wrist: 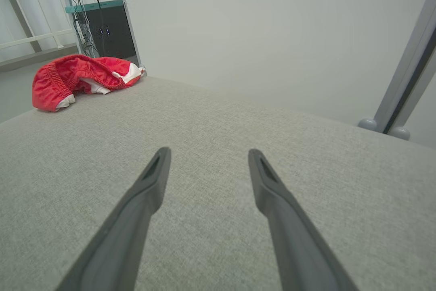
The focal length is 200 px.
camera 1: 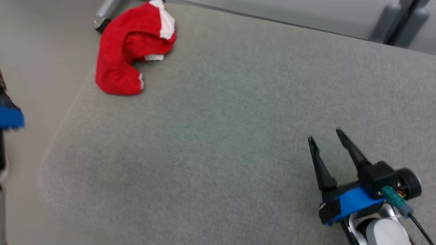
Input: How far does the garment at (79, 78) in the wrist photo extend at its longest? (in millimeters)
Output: 211 millimeters
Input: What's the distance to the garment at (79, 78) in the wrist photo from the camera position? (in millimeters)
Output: 382 millimeters
